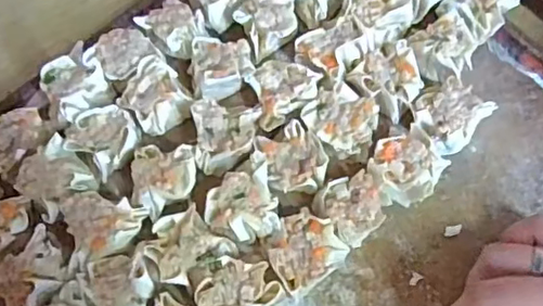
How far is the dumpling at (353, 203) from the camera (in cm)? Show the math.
Endpoints: (319, 217), (367, 170)
Real size ≈ 3.4 cm
Apparent size = √((367 - 319)² + (217 - 170)²) = 67 px
Focal length ≈ 610 px
Depth = focal length · real size / apparent size = 610 · 3.4 / 67 = 31.0 cm
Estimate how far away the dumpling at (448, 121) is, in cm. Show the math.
Endpoints: (470, 86), (428, 138)
Real size ≈ 3.5 cm
Apparent size = √((470 - 428)² + (138 - 86)²) = 67 px
Depth = focal length · real size / apparent size = 610 · 3.5 / 67 = 31.9 cm
